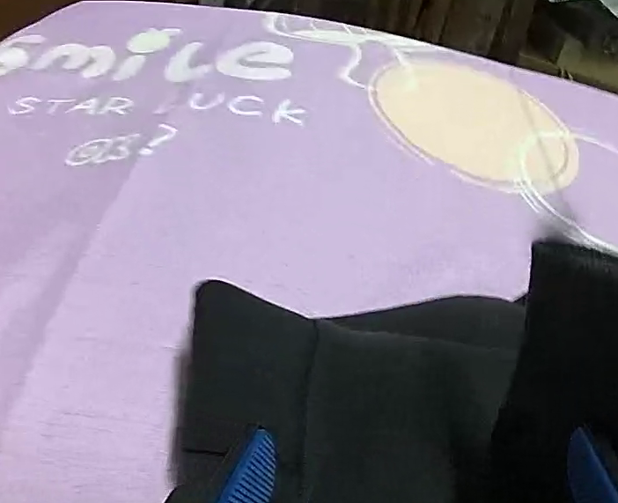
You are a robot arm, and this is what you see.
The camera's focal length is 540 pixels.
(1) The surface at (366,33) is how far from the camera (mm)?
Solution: 447 mm from the camera.
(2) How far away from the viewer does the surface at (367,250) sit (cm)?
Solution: Approximately 24.0 cm.
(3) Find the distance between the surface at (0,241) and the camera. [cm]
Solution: Depth: 21.5 cm.
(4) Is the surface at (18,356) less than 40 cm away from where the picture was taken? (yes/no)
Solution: yes
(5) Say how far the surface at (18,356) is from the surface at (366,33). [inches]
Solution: About 15.2 in apart.
